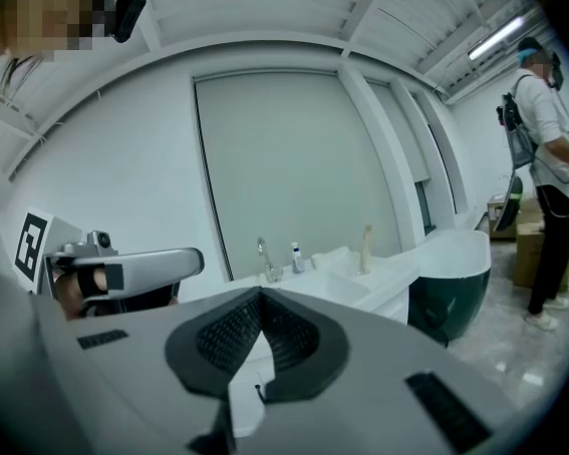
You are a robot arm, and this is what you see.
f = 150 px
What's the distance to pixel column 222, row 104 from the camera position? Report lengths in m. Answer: About 0.909 metres.
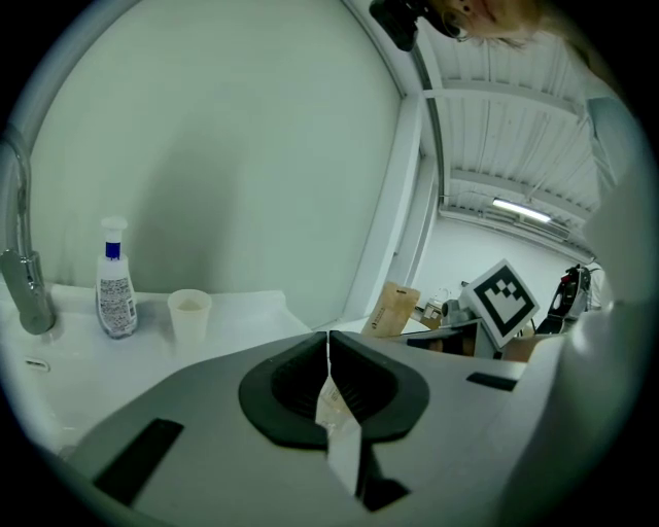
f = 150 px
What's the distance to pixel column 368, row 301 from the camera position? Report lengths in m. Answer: About 1.028 metres.
